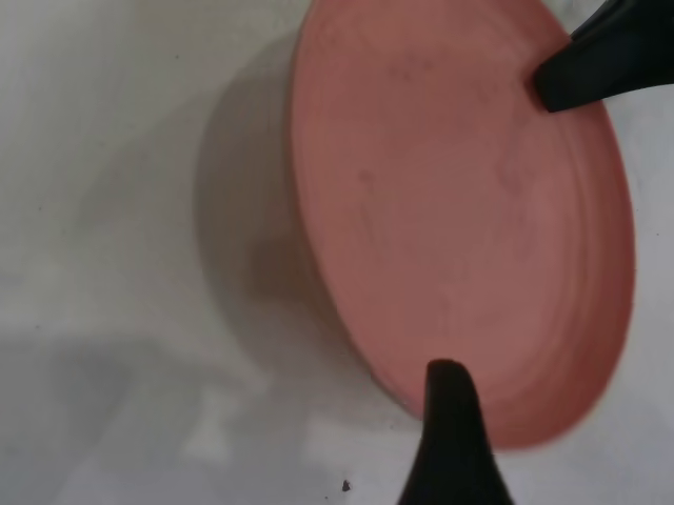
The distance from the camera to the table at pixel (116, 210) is 264 mm.
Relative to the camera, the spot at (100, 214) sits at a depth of 261 mm.
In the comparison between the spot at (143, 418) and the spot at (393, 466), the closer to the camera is the spot at (143, 418).
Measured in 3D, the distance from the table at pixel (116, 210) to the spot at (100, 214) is 6 mm.
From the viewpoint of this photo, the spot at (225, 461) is 265 mm away.
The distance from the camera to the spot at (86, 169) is 262 mm.
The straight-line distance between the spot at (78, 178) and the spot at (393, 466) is 185 mm.
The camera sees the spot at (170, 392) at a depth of 260 mm.
